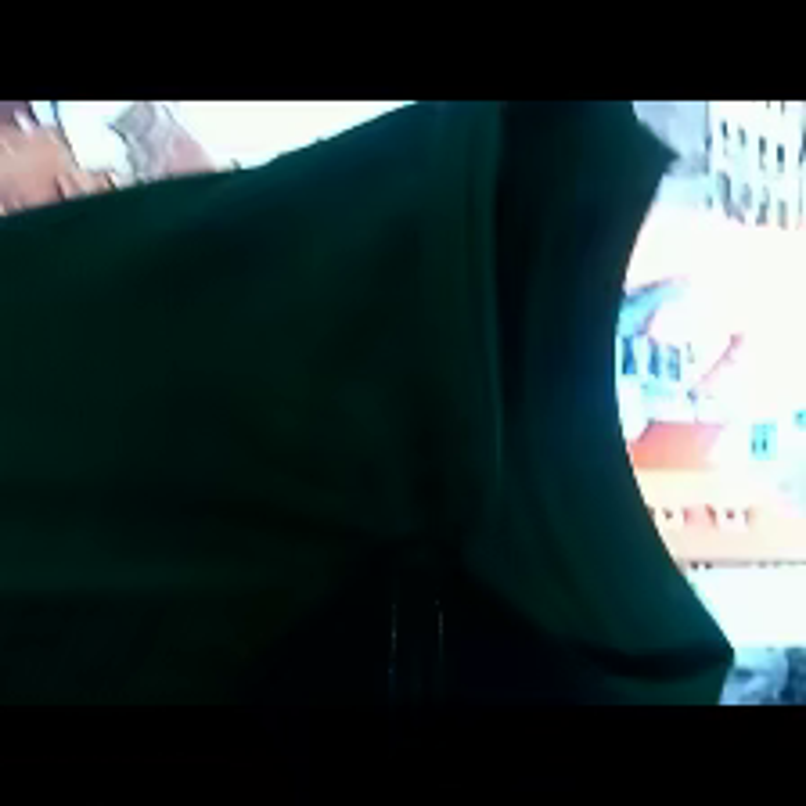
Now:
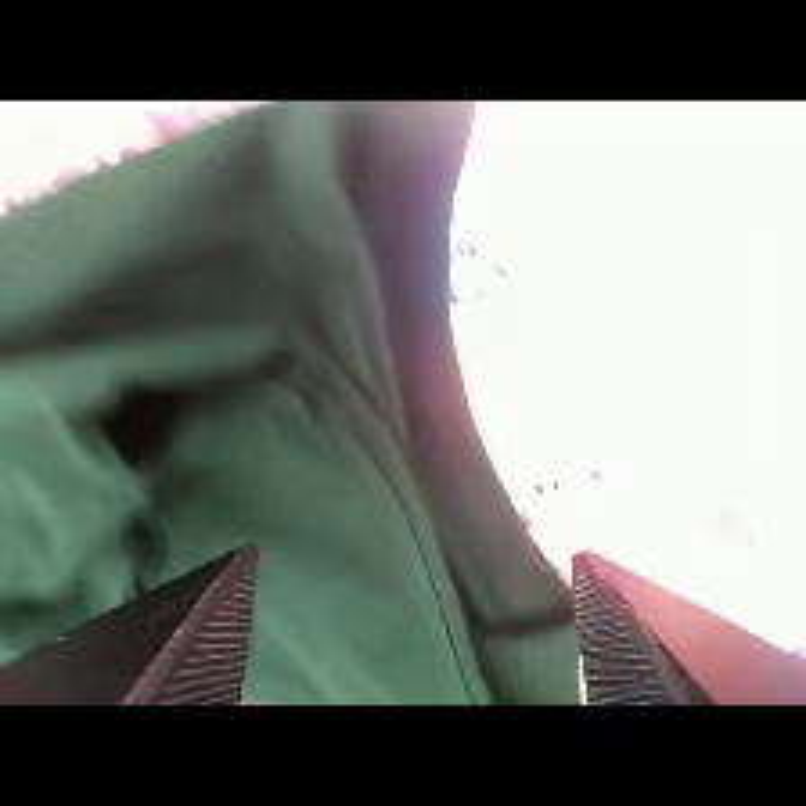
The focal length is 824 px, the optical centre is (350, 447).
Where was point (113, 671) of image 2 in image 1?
on the gripper
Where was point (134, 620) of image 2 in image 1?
on the gripper
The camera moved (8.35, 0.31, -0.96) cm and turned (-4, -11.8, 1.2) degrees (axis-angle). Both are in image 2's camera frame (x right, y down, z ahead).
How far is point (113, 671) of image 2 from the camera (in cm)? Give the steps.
Same point in image 1: it moves with the camera, so can't triangulate
Depth by eye ≈ 10.7 cm
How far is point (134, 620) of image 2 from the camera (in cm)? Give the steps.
Same point in image 1: it moves with the camera, so can't triangulate
Depth by eye ≈ 12.4 cm
